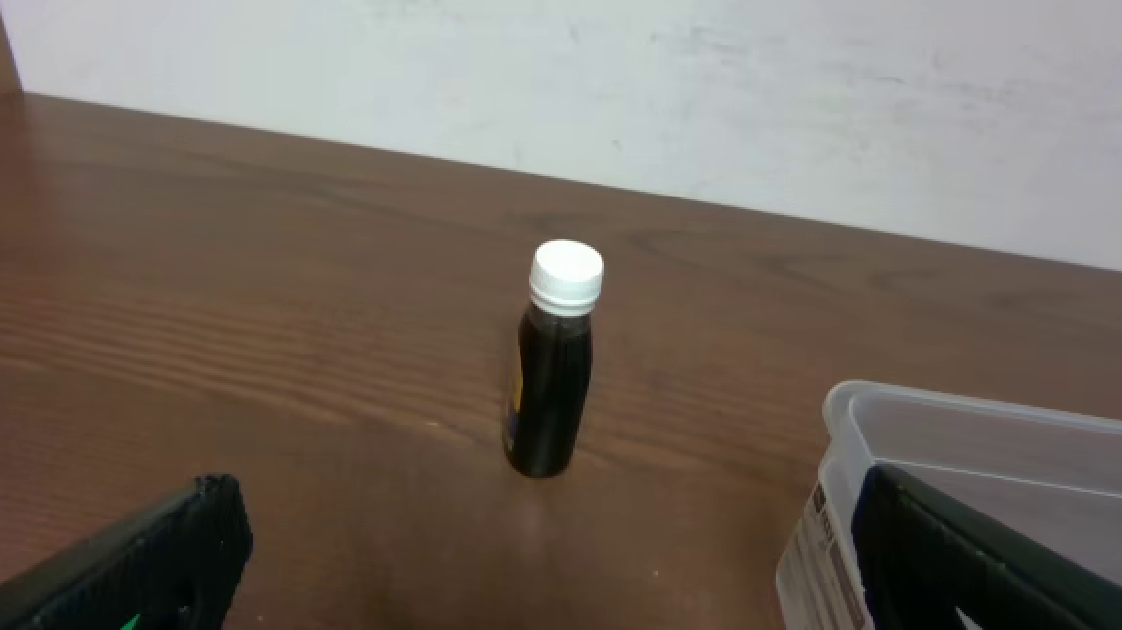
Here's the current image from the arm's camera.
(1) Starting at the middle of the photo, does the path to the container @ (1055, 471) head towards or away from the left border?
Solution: away from
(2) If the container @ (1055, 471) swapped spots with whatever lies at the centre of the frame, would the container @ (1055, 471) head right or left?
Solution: left
